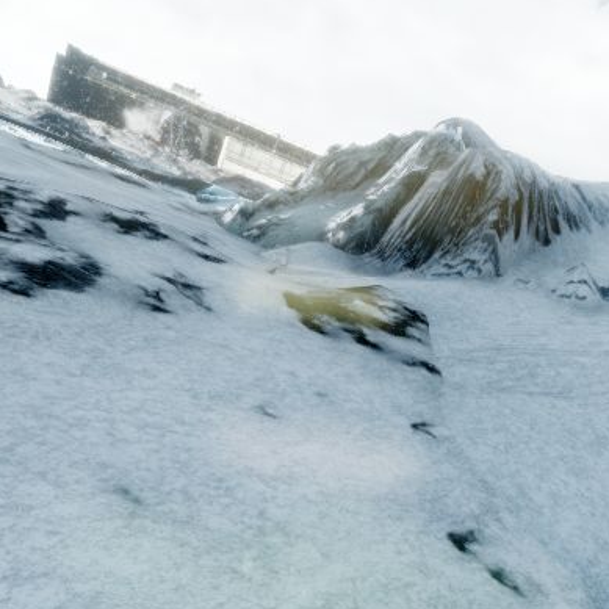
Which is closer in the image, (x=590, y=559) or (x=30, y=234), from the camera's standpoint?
(x=590, y=559)

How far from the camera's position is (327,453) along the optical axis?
2661 mm

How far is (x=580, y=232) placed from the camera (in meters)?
9.64

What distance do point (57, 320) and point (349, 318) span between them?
290 centimetres

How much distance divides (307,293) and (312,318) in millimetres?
853

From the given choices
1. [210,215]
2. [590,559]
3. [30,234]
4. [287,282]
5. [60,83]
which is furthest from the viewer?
[60,83]

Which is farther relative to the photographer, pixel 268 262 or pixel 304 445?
pixel 268 262

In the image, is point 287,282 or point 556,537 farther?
point 287,282

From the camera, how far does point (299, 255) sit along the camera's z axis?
1028 cm

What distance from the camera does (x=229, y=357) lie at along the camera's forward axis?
3503 mm

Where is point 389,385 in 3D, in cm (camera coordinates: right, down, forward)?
(69, 67, 401)

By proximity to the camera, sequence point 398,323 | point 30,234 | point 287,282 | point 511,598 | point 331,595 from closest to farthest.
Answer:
point 331,595 < point 511,598 < point 30,234 < point 398,323 < point 287,282

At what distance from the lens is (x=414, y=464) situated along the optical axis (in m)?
2.83

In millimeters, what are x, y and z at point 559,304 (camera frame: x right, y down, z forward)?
(3577, 27, 6994)

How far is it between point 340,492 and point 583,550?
124cm

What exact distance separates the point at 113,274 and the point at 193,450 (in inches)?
82.5

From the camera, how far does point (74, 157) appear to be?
46.7ft

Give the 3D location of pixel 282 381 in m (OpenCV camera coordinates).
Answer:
(-0.15, 0.54, 3.42)

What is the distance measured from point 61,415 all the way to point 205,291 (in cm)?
249

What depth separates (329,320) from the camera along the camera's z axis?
16.4ft

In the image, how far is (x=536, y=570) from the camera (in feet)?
6.92

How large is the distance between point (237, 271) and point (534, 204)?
588 centimetres

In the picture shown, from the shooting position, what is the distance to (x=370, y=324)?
17.0 feet
